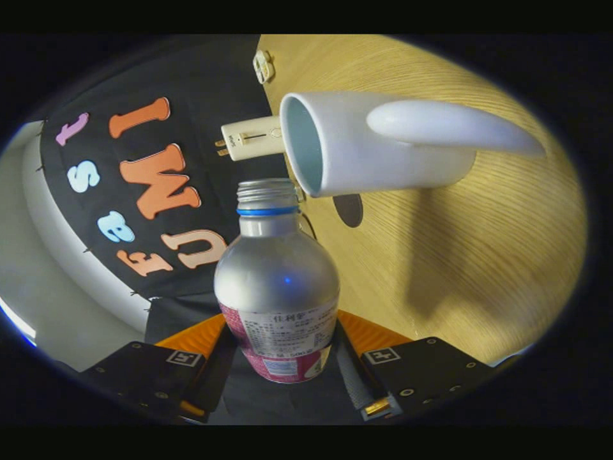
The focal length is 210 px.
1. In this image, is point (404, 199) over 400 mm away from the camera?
no
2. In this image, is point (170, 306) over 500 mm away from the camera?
yes
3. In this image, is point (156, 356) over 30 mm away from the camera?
yes
